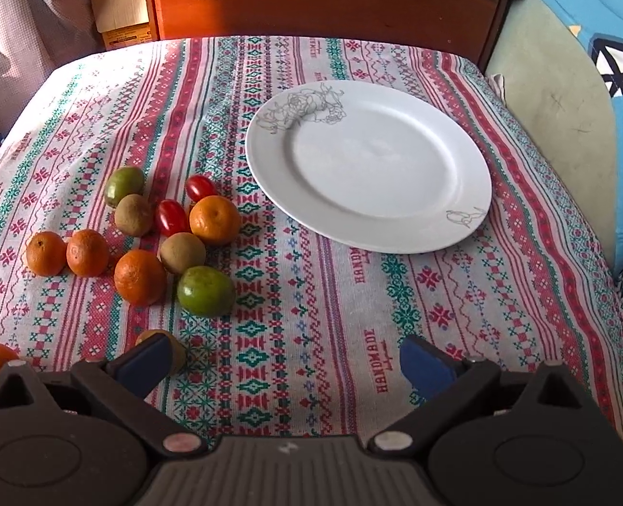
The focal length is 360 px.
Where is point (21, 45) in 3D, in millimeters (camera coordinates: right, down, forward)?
(-440, -324, 344)

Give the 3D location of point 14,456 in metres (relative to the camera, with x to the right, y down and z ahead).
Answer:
(-0.050, 0.036, 0.038)

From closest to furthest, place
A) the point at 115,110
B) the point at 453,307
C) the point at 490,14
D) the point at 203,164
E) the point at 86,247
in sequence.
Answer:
the point at 86,247, the point at 453,307, the point at 203,164, the point at 115,110, the point at 490,14

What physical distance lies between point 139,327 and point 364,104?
0.900 ft

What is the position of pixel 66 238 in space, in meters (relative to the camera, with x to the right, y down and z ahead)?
(-0.179, -0.011, 0.219)

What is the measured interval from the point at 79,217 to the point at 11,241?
0.217ft

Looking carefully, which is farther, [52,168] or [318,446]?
[52,168]

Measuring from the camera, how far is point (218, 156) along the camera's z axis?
0.893 ft

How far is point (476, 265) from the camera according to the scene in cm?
24.0

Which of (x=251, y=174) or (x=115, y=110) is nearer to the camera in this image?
(x=251, y=174)

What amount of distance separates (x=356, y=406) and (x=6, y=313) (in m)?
0.236

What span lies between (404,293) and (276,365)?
0.091 m

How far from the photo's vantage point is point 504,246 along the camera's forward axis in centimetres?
25.3

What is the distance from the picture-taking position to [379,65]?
14.65 inches

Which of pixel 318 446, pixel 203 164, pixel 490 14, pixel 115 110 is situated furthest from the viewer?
pixel 490 14

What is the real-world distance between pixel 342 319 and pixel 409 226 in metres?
0.081

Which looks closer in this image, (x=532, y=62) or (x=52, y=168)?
(x=52, y=168)

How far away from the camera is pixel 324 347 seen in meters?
0.197

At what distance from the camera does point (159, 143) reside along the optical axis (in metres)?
0.275

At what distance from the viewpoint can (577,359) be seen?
197 millimetres

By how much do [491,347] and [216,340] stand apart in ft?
0.552

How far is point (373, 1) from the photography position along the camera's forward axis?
345 mm

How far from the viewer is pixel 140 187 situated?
23.4 cm
